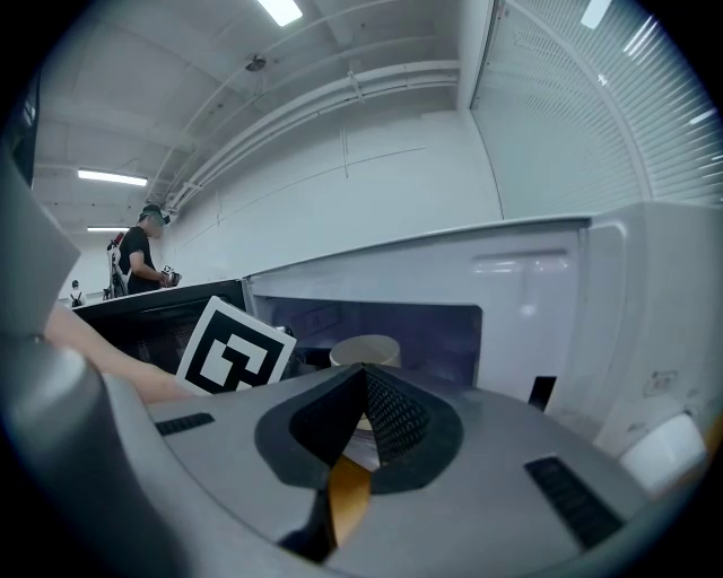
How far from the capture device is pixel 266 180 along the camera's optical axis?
6.897ft

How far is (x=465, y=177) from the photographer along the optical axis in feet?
4.528

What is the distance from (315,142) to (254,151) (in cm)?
123.4

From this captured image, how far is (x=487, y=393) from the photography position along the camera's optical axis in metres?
0.061

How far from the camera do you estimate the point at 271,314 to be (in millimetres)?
259

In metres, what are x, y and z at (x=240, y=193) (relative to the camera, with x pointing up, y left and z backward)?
(1.534, 2.054, -2.271)

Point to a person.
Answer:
(139, 254)

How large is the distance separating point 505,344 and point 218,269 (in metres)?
3.761

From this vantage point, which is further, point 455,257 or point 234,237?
point 234,237

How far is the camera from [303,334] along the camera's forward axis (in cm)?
33.8

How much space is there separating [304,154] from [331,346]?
8.359 ft

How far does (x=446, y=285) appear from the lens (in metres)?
0.074

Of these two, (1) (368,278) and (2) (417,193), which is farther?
(2) (417,193)

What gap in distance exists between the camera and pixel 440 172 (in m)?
1.472

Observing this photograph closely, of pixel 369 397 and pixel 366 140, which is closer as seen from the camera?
pixel 369 397

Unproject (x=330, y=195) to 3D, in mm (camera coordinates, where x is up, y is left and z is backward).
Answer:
(1071, 395, -1876)

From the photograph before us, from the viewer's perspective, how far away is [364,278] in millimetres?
102

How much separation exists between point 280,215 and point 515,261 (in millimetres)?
2546
